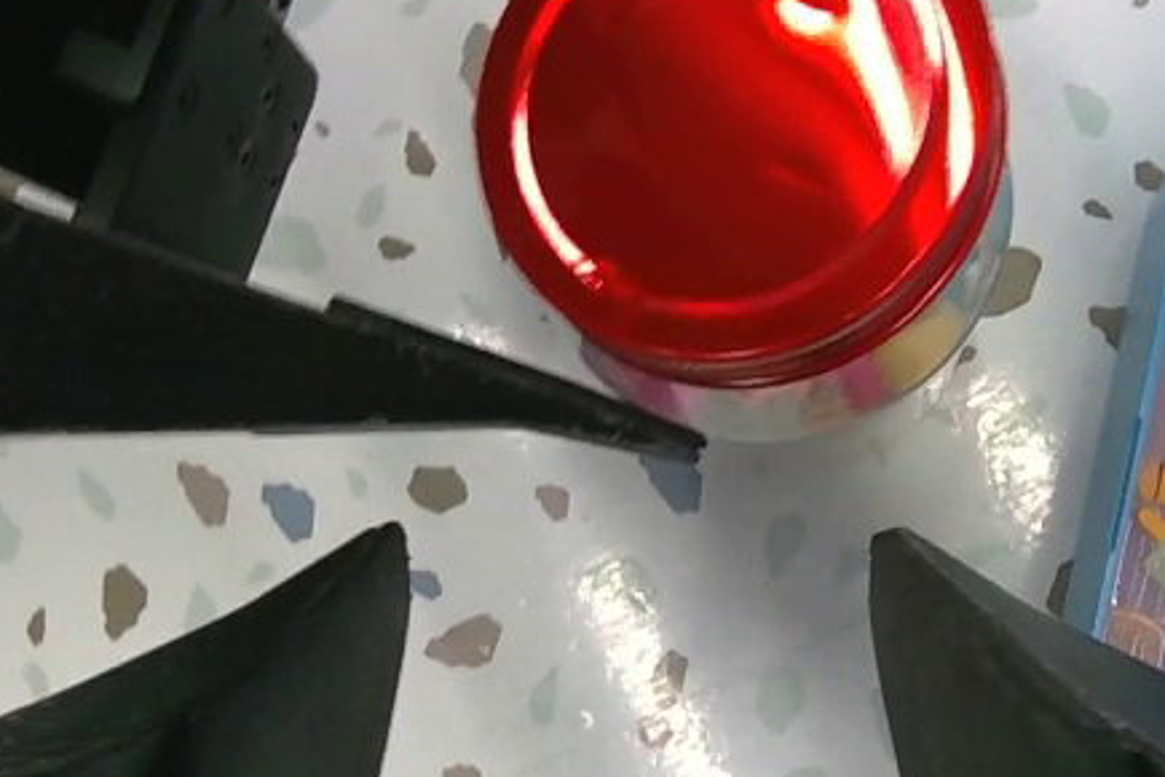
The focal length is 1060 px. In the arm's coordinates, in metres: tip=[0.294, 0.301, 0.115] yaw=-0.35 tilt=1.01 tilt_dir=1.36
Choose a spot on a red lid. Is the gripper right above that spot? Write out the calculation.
Red lid: pixel (740, 113)
Where the gripper would land: (735, 553)
Gap right in the picture ≈ 0.020 m
Gap up in the picture ≈ 0.051 m
Picture right, in the arm's axes = (cos(yaw), sin(yaw)) = (cos(-0.35), sin(-0.35)) = (0.939, -0.343)
Picture up, in the arm's axes = (-sin(yaw), cos(yaw)) = (0.343, 0.939)
Move = gap right × picture right + gap up × picture up = 0.020 × (0.939, -0.343) + 0.051 × (0.343, 0.939) = (0.036, 0.041) m
New position = tip + move = (0.294, 0.301) + (0.036, 0.041) = (0.330, 0.342) m
Length of the move = √(0.036² + 0.041²) = 0.055 m
Lined up (within 0.02 m)? 0.055 ≥ 0.02, so no
